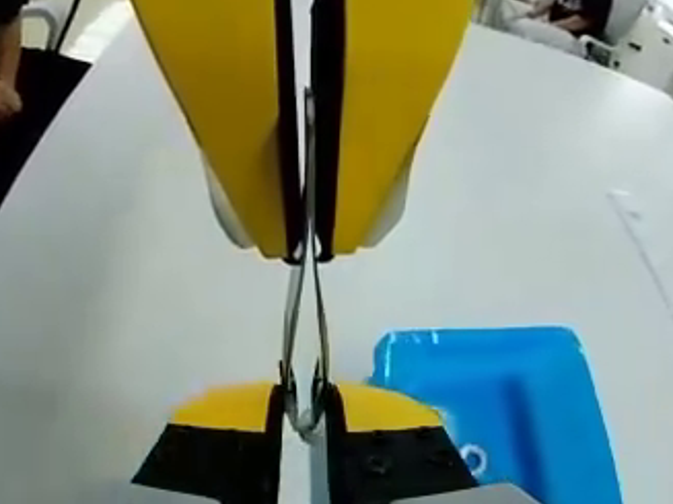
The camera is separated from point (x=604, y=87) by 66.8 cm.
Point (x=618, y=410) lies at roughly 25.3 cm from the camera.
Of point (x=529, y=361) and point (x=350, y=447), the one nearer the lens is point (x=350, y=447).
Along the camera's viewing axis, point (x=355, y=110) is 5.9 cm out.
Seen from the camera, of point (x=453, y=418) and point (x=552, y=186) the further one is point (x=552, y=186).
